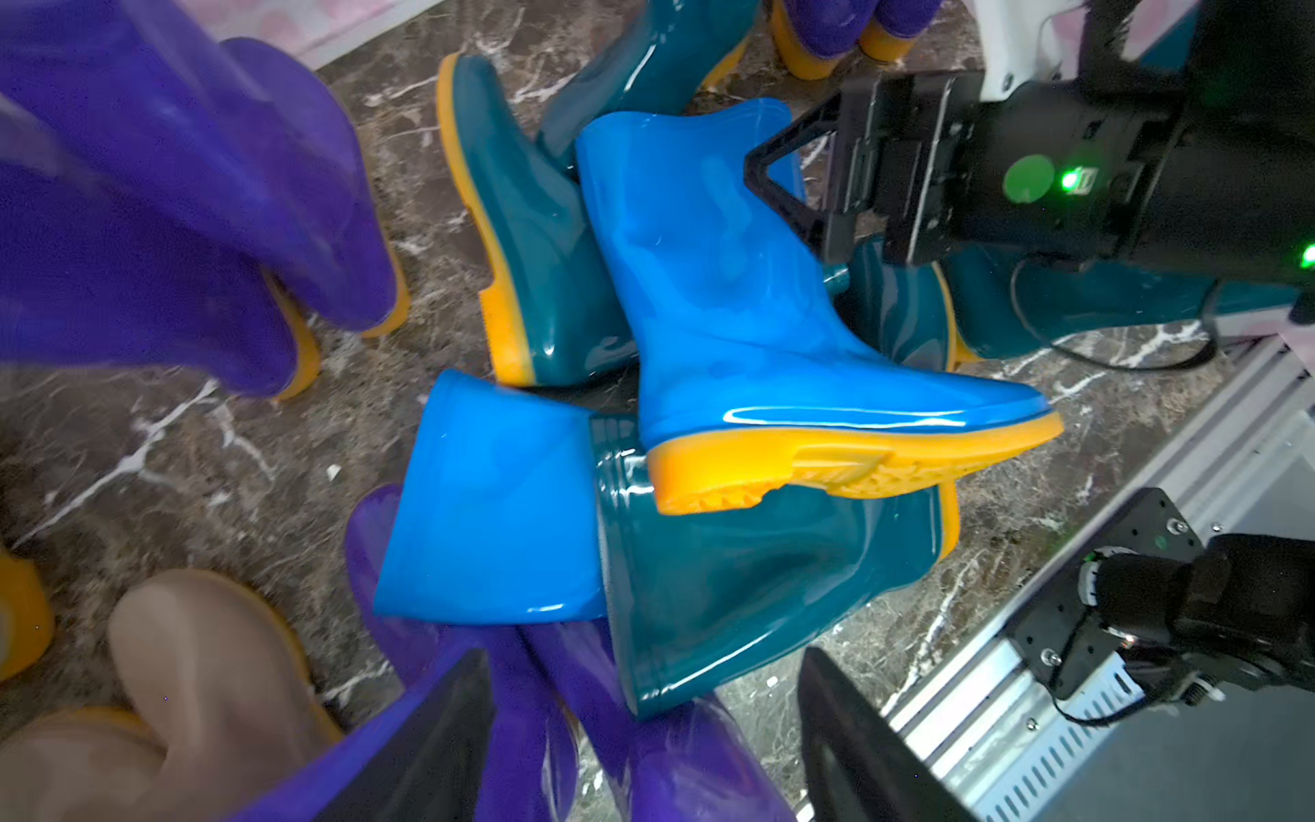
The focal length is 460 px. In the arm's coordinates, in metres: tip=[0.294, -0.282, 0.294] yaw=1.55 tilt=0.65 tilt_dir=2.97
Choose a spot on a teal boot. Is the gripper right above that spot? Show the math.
Teal boot: at (678, 49)
Going straight down, the gripper lands at: (606, 550)
Error right in the picture ~ 0.050 m
Error up in the picture ~ 0.344 m
Picture right, in the arm's axes = (cos(yaw), sin(yaw)) = (cos(1.55), sin(1.55)) = (0.021, 1.000)
Picture up, in the arm's axes = (-sin(yaw), cos(yaw)) = (-1.000, 0.021)
Move = error right * picture right + error up * picture up = 0.050 * (0.021, 1.000) + 0.344 * (-1.000, 0.021) = (-0.343, 0.057) m
Target = tip + move = (0.294, -0.282) + (-0.343, 0.057) = (-0.049, -0.225) m
Length of the move = sqrt((-0.343)**2 + 0.057**2) = 0.348 m
Lined up (within 0.02 m)? 0.348 >= 0.02, so no
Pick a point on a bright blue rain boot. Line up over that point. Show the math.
Bright blue rain boot: at (490, 557)
Going straight down, the gripper lands at: (606, 550)
Error right in the picture ~ -0.072 m
Error up in the picture ~ -0.003 m
Picture right, in the arm's axes = (cos(yaw), sin(yaw)) = (cos(1.55), sin(1.55)) = (0.021, 1.000)
Picture up, in the arm's axes = (-sin(yaw), cos(yaw)) = (-1.000, 0.021)
Move = error right * picture right + error up * picture up = -0.072 * (0.021, 1.000) + (-0.003) * (-1.000, 0.021) = (0.001, -0.072) m
Target = tip + move = (0.294, -0.282) + (0.001, -0.072) = (0.295, -0.354) m
Length of the move = sqrt(0.001**2 + (-0.072)**2) = 0.072 m
Lined up before the move (within 0.02 m)? 0.072 >= 0.02, so no
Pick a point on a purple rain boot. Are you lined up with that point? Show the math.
Purple rain boot: at (216, 127)
Going straight down, the gripper lands at: (606, 550)
Error right in the picture ~ -0.156 m
Error up in the picture ~ 0.165 m
Picture right, in the arm's axes = (cos(yaw), sin(yaw)) = (cos(1.55), sin(1.55)) = (0.021, 1.000)
Picture up, in the arm's axes = (-sin(yaw), cos(yaw)) = (-1.000, 0.021)
Move = error right * picture right + error up * picture up = -0.156 * (0.021, 1.000) + 0.165 * (-1.000, 0.021) = (-0.168, -0.153) m
Target = tip + move = (0.294, -0.282) + (-0.168, -0.153) = (0.126, -0.435) m
Length of the move = sqrt((-0.168)**2 + (-0.153)**2) = 0.227 m
Lined up (within 0.02 m)? 0.227 >= 0.02, so no
